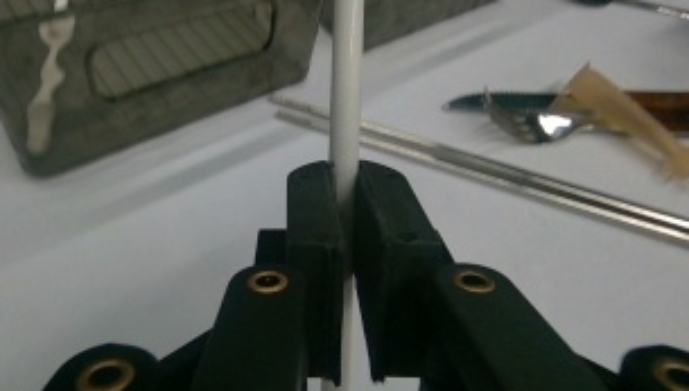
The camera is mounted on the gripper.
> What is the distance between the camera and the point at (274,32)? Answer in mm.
approximately 223 millimetres
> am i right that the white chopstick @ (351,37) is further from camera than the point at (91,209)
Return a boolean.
false
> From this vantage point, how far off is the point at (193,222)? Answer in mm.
approximately 206 millimetres
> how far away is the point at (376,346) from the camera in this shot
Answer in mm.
approximately 83 millimetres
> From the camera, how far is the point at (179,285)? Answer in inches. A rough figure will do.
approximately 7 inches
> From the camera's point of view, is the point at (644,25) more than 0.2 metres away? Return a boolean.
true
